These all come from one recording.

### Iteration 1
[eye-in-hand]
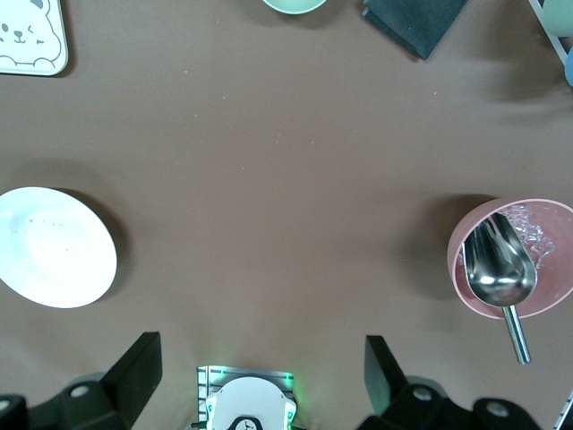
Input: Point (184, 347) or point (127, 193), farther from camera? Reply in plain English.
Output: Point (184, 347) is more distant.

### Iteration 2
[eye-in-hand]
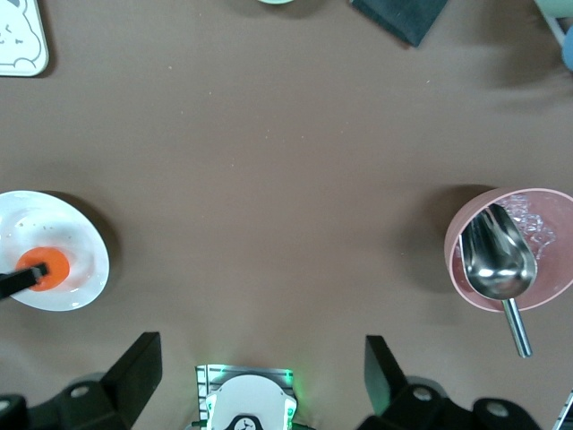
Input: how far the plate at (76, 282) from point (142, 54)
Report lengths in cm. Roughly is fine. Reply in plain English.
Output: Roughly 41 cm.
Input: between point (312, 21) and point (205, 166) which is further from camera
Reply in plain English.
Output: That's point (205, 166).
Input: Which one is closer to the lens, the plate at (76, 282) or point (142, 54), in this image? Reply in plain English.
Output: Point (142, 54) is the nearer one.

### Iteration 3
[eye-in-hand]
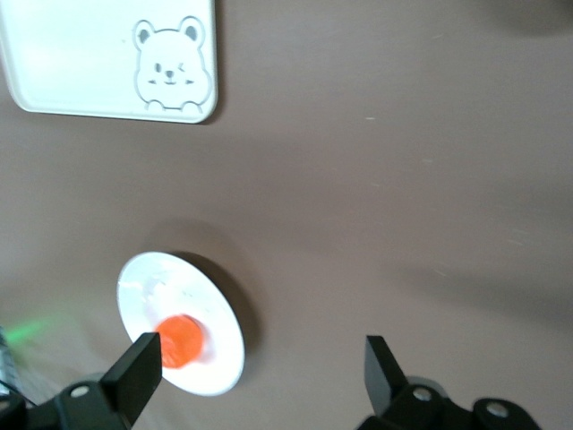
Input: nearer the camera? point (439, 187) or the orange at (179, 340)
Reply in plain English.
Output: That's point (439, 187).
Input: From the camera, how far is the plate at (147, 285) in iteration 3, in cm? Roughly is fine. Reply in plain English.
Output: Close to 52 cm.
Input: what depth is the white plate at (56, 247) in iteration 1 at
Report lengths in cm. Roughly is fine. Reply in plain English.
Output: Estimated at 62 cm.
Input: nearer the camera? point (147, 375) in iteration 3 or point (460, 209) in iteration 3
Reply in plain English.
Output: Point (147, 375) in iteration 3, it seems.
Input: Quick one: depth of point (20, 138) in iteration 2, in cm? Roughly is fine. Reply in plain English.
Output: It's about 54 cm away.
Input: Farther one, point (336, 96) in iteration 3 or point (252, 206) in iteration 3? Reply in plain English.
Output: It would be point (252, 206) in iteration 3.
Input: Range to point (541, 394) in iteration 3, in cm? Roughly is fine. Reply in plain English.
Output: 33 cm or so.
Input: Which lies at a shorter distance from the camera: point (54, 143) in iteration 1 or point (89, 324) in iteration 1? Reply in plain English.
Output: It looks like point (54, 143) in iteration 1 is nearer.
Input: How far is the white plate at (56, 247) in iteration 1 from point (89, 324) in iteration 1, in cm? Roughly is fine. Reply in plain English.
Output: Close to 17 cm.
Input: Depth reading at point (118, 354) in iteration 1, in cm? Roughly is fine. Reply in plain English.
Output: About 70 cm.
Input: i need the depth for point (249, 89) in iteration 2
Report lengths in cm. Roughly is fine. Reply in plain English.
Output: Approximately 51 cm.
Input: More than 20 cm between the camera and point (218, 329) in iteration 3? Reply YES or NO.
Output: YES
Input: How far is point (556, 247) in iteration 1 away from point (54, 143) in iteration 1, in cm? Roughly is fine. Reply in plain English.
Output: Estimated: 82 cm.
